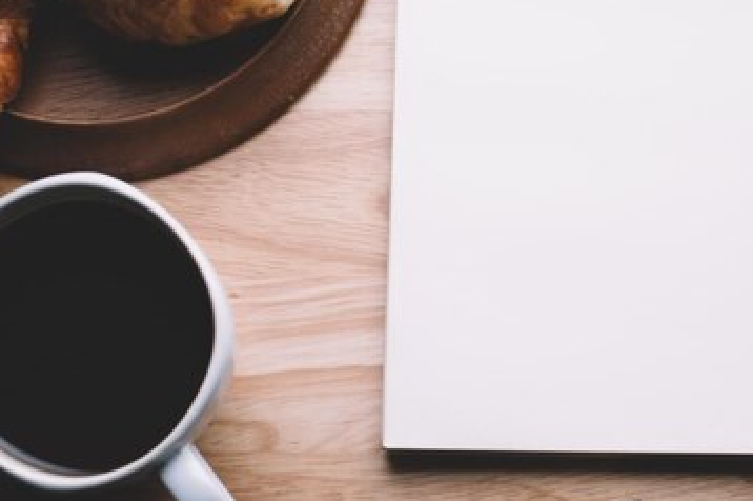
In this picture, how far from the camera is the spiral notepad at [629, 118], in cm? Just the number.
49.1

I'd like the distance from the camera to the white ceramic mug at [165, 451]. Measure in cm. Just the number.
41.7

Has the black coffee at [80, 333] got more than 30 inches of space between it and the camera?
no

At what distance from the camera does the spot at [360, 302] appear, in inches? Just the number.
19.2

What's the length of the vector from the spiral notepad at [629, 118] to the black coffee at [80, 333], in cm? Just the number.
18.1

